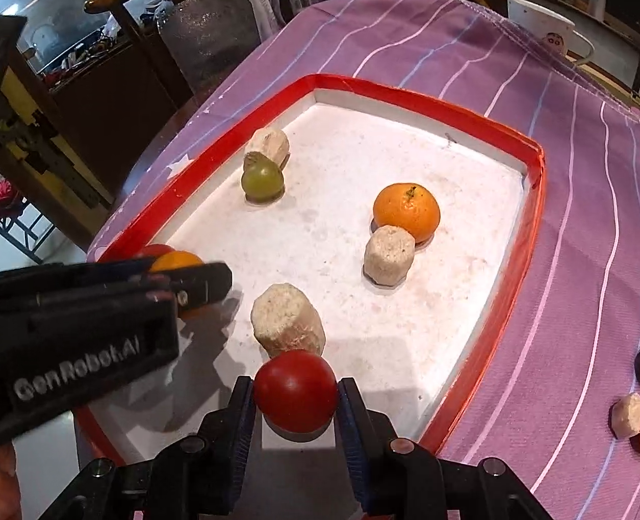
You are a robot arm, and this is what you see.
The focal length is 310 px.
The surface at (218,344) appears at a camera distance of 6.0 inches.
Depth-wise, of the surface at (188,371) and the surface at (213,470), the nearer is the surface at (213,470).
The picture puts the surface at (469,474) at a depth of 2.5 inches.
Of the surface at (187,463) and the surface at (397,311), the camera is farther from the surface at (397,311).
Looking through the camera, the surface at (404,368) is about 5.3 inches away.
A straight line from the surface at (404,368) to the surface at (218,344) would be 3.7 inches long.
